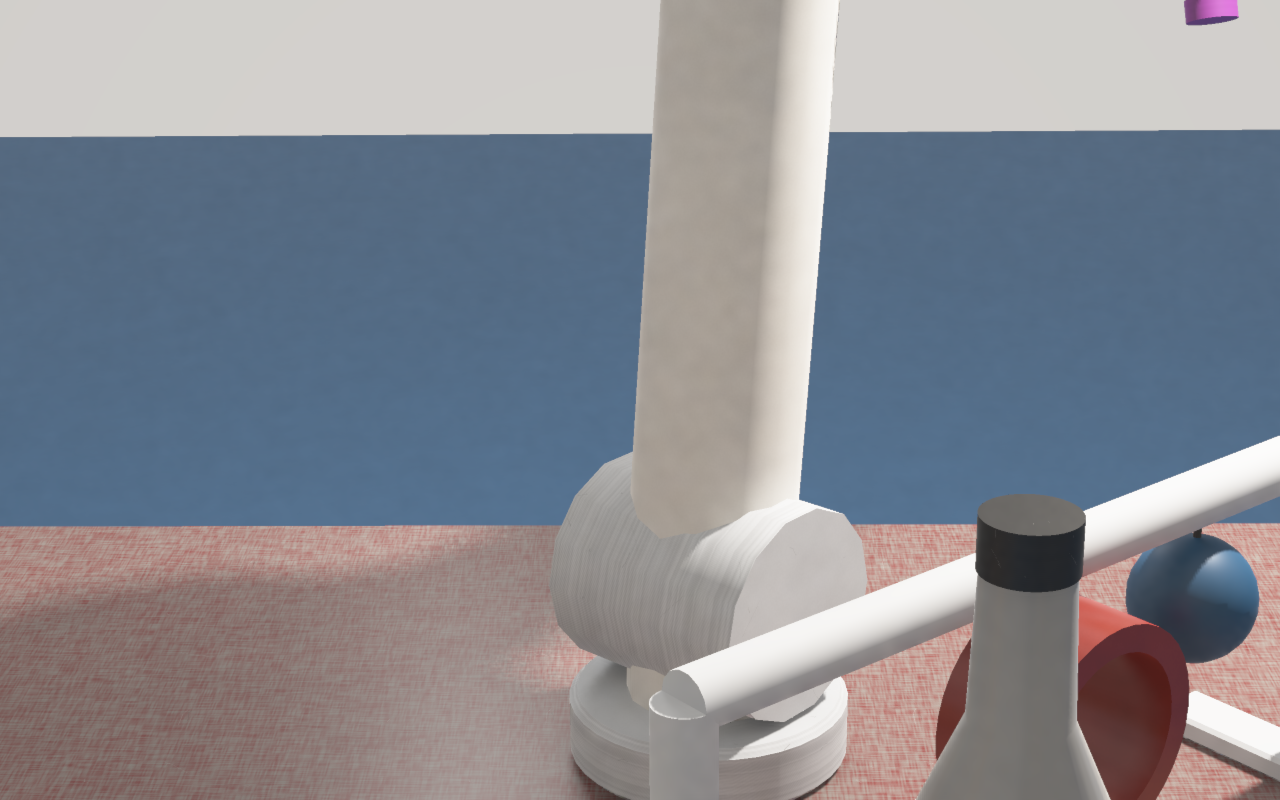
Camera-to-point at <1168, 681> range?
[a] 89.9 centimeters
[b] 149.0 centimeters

a

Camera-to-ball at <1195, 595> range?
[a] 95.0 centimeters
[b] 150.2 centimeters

a

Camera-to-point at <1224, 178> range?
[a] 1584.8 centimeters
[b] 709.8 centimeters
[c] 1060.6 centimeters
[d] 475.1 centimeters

d

